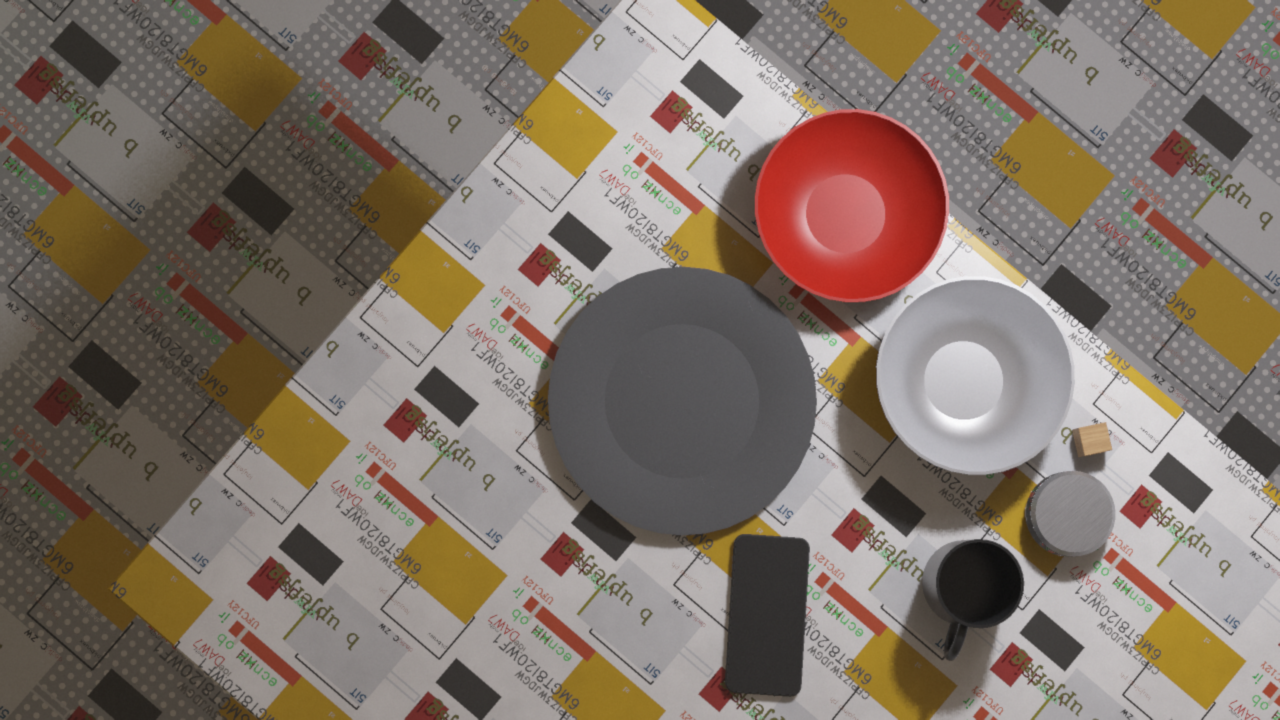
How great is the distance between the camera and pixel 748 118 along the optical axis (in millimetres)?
2256

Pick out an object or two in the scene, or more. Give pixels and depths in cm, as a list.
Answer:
- block (1092, 439): 220.6 cm
- phone (767, 615): 220.1 cm

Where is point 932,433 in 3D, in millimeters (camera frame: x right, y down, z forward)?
(293, 74, 2215)

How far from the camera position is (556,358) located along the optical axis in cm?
221.1

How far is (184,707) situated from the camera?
2.88 metres

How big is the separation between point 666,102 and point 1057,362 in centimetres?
47.4

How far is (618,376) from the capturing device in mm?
2224

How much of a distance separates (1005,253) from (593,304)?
0.93 meters

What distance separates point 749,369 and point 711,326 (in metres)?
0.06

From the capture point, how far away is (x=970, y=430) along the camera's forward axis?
222.5 cm

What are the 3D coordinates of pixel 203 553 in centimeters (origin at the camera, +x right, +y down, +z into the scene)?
(-43.5, 19.3, 219.9)

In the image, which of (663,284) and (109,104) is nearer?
(663,284)

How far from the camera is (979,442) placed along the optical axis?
2215mm

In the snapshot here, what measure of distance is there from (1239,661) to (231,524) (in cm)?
102.0

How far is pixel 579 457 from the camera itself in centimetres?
220.5

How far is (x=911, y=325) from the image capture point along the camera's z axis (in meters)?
2.21
